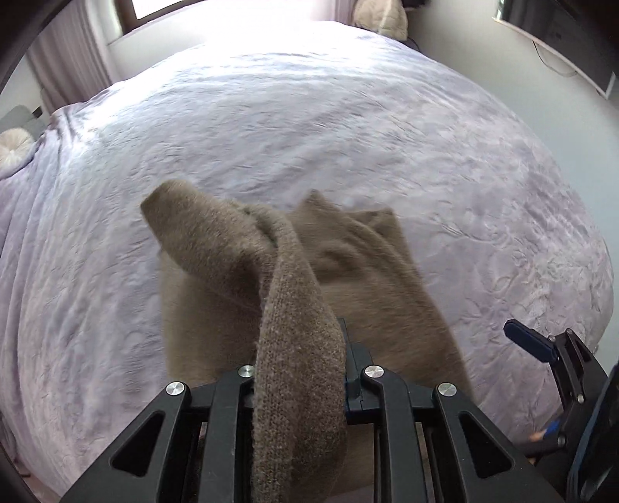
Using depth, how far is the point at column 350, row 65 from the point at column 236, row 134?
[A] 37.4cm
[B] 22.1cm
[A]
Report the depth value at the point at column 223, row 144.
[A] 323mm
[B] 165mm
[A]
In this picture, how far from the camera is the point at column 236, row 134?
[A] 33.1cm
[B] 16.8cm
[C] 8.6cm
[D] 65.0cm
[A]
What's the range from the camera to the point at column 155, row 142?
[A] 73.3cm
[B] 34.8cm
[B]
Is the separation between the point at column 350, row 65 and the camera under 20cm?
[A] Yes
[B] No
[B]
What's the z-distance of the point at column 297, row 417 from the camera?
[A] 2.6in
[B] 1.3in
[A]
